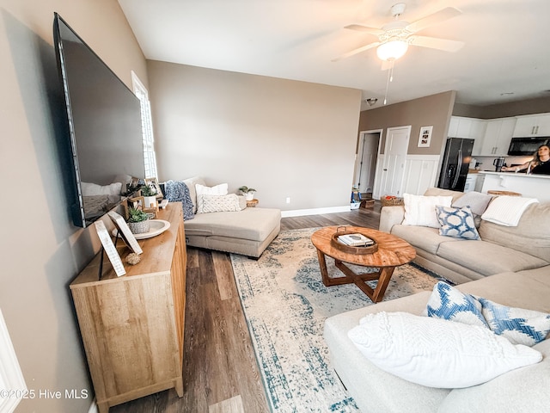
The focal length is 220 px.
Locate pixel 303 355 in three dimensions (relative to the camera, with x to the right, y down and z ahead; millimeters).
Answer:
(192, 996, 1478)

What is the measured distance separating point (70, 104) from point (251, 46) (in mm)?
2615

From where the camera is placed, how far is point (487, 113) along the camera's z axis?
18.9ft

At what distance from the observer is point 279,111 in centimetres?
414

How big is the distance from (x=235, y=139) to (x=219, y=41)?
4.89 feet

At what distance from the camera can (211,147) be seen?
386 centimetres

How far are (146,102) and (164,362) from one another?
3.31 metres

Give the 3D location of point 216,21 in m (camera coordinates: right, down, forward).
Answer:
(-0.60, -1.91, 2.29)

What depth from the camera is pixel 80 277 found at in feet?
3.30

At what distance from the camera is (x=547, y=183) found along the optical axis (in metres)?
3.73

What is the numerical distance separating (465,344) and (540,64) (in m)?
4.62

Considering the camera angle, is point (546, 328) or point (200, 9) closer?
point (546, 328)

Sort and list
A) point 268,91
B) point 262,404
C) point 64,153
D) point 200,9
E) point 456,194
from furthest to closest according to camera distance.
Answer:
point 268,91, point 456,194, point 200,9, point 262,404, point 64,153

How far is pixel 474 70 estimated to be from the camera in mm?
3367

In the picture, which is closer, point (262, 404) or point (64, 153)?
point (64, 153)

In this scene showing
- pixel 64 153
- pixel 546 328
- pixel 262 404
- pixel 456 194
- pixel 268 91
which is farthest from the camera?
pixel 268 91

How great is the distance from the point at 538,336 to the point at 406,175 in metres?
5.37

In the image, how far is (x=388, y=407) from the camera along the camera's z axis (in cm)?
79

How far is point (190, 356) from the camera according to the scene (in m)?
1.46

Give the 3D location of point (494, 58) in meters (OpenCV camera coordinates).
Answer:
(2.89, -1.95, 2.91)

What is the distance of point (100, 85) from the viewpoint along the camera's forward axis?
112 cm

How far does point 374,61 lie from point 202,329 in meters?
3.87

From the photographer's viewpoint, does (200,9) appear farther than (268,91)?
No
